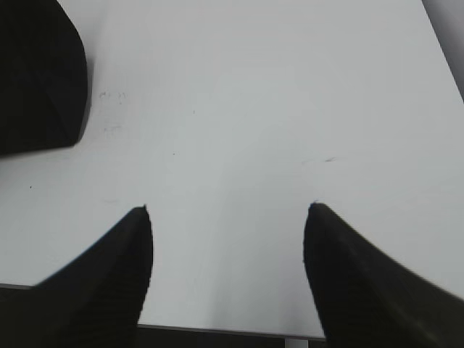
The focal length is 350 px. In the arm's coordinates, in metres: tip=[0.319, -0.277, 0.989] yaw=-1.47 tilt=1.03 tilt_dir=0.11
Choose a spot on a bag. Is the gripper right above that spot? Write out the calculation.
Bag: pixel (36, 73)
Going straight down, the gripper lands at: (229, 335)
Error right in the picture ≈ -0.176 m
Error up in the picture ≈ 0.208 m
Picture right, in the arm's axes = (cos(yaw), sin(yaw)) = (cos(-1.47), sin(-1.47)) = (0.101, -0.995)
Picture up, in the arm's axes = (-sin(yaw), cos(yaw)) = (0.995, 0.101)
Move = error right × picture right + error up × picture up = -0.176 × (0.101, -0.995) + 0.208 × (0.995, 0.101) = (0.189, 0.196) m
Target = tip + move = (0.319, -0.277) + (0.189, 0.196) = (0.508, -0.081) m
Length of the move = √(0.189² + 0.196²) = 0.272 m
Lined up (within 0.02 m)? 0.272 ≥ 0.02, so no
